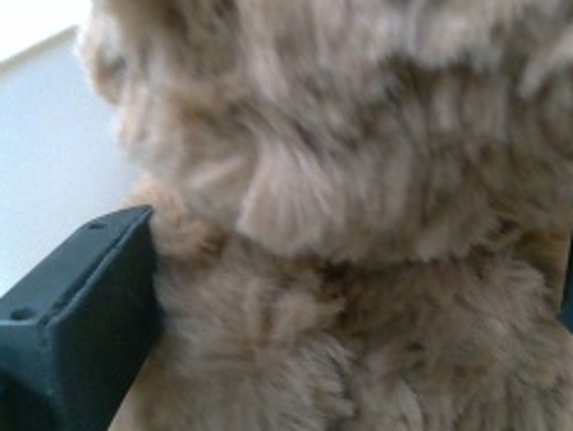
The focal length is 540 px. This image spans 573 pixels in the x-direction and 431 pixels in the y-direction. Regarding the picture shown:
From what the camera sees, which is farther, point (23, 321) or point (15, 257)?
point (15, 257)

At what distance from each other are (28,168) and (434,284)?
0.10m

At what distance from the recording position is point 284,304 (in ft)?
0.29

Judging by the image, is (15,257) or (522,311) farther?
(15,257)

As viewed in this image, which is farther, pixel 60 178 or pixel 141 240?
pixel 60 178

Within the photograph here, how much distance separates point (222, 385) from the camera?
91 mm

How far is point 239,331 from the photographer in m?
0.09

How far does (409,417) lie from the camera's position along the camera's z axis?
92 mm

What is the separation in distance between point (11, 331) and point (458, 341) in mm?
67

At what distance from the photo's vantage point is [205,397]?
0.303 ft

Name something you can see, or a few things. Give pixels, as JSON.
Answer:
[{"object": "teddy bear", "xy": [377, 181]}]

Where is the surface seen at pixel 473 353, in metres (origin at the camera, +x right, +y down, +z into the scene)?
(0.032, 0.024, 0.091)

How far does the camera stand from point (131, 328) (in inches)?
3.33

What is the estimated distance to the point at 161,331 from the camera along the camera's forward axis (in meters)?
0.09

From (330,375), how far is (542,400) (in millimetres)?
40

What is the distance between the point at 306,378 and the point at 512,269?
0.04m

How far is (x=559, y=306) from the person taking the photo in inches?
3.67

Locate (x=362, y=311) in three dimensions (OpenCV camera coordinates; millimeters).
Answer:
(13, 16, 90)
